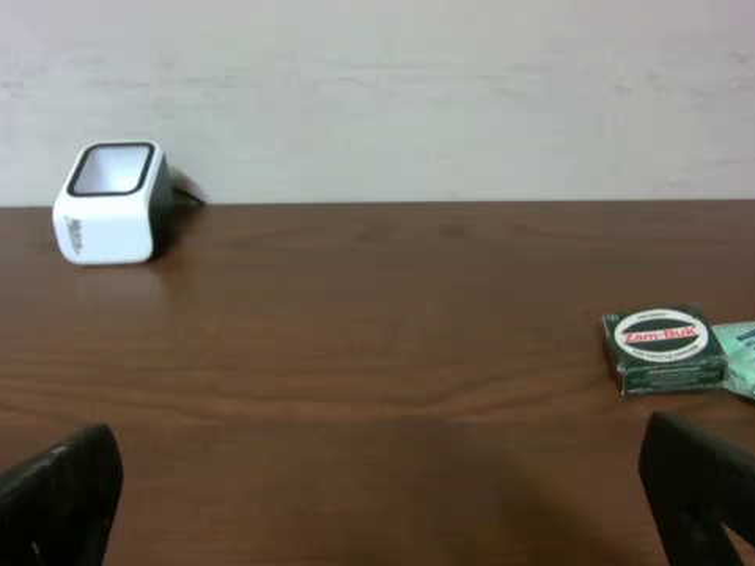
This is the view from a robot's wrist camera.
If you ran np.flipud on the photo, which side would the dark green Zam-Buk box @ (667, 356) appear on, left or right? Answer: Right.
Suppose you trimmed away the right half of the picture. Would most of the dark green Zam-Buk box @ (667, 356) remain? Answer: No.
